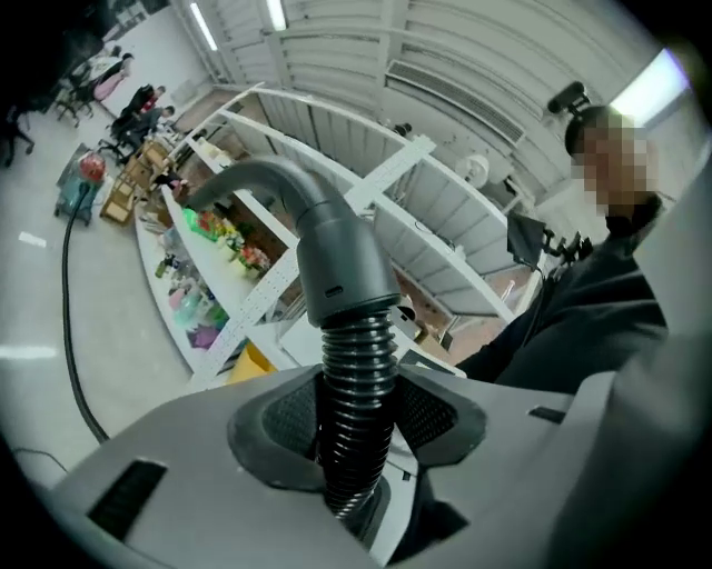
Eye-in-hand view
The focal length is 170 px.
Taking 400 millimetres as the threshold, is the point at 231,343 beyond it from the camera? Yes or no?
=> Yes.
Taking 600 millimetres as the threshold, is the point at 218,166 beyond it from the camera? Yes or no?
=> Yes.
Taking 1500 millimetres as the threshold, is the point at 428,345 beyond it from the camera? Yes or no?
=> No.
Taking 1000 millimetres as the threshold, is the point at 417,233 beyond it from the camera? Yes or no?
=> No.
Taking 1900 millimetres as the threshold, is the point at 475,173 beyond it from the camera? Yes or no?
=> No.
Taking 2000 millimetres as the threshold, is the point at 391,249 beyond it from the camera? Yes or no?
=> No.
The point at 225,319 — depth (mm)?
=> It's roughly 1065 millimetres from the lens.
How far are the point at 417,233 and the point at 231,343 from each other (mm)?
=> 1016 millimetres or so.
